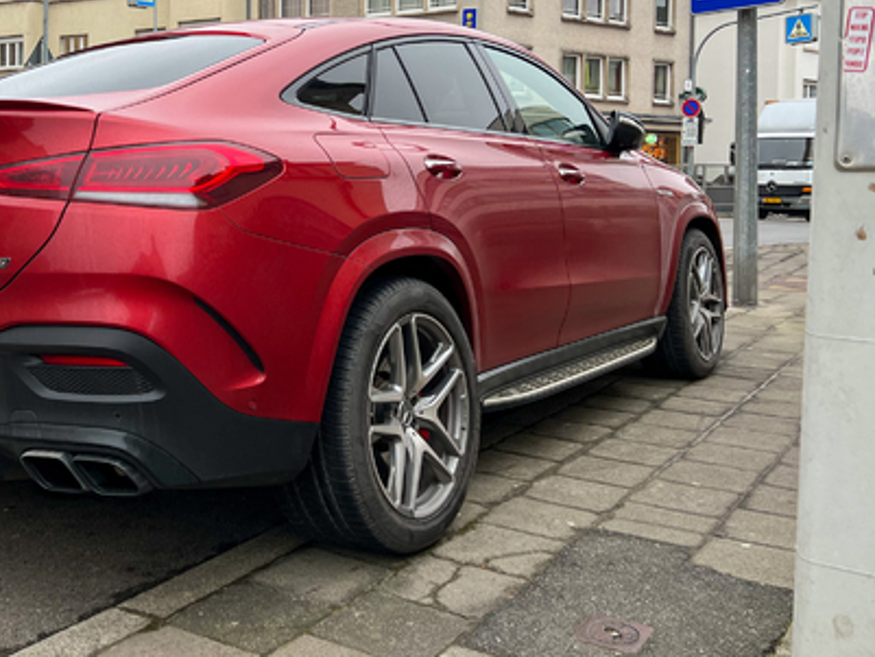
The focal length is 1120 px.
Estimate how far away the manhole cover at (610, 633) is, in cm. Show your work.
Edges: (579, 626), (646, 643)
Actual span: about 16.5 cm
Span in the image = sqrt((646 - 579)^2 + (643 - 626)^2) = 69 px
Depth = focal length * actual span / span in the image = 1120 * 16.5 / 69 = 267.8 cm
